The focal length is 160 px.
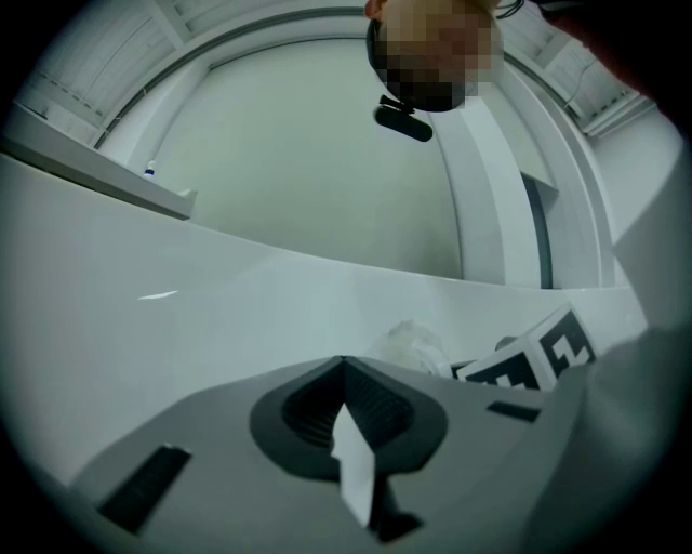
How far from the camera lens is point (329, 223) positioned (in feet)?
1.557

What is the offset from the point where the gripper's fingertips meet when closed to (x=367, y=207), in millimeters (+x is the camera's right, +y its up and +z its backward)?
(58, 267, -374)

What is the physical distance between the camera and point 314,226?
0.471 meters

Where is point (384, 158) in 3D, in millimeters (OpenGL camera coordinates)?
(136, 415, -498)

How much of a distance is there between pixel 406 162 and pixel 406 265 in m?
0.380

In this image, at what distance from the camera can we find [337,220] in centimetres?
47.7

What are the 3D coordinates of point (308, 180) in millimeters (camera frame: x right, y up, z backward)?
(-120, 309, -476)

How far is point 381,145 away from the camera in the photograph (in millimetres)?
500

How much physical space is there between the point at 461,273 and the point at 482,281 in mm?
97

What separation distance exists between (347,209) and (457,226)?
406 mm

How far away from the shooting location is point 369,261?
478 mm

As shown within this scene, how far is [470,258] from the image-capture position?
0.468m

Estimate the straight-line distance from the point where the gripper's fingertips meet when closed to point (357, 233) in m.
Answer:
0.412

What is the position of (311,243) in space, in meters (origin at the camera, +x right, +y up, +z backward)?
(-0.100, 0.093, -0.468)

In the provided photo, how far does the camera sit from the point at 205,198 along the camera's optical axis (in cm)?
44.4

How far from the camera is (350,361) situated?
0.098 metres

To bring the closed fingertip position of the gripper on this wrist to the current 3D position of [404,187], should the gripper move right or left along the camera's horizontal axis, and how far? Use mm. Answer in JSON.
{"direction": "right", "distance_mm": 192}

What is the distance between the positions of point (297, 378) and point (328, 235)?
0.435 meters

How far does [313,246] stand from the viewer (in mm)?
468

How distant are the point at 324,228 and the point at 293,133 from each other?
0.416m

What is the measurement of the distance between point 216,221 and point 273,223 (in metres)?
0.208
